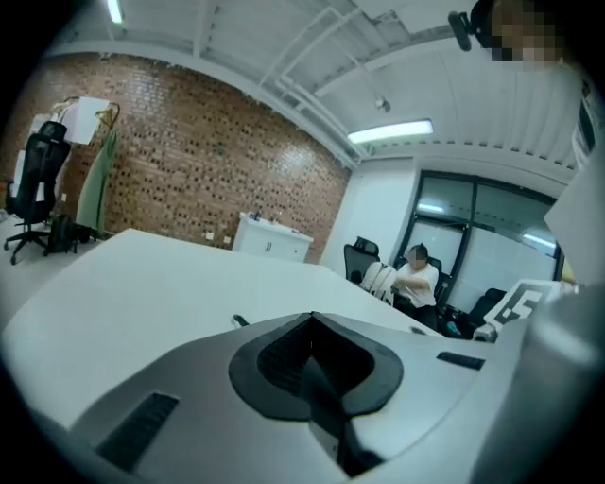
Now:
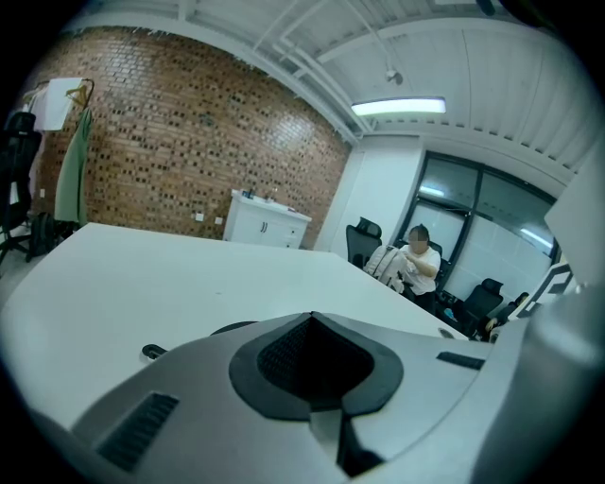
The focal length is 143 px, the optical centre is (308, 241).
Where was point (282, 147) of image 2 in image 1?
[286, 175]
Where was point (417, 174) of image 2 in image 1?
[413, 193]
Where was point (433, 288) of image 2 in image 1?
[433, 302]
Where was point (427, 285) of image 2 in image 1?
[426, 299]
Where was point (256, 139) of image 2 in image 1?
[263, 167]
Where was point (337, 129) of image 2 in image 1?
[337, 157]
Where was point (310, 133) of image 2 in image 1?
[311, 161]
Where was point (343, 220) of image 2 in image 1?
[345, 241]
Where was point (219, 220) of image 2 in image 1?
[228, 239]
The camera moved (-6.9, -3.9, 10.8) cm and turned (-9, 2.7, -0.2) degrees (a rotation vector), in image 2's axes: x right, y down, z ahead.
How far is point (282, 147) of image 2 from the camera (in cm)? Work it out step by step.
Match in image 1: (286, 175)
Lens distortion: too large to triangulate
Depth by eye ≈ 176.2 cm
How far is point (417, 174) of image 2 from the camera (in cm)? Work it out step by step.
Match in image 1: (413, 193)
Lens distortion: too large to triangulate
Depth by eye ≈ 175.6 cm
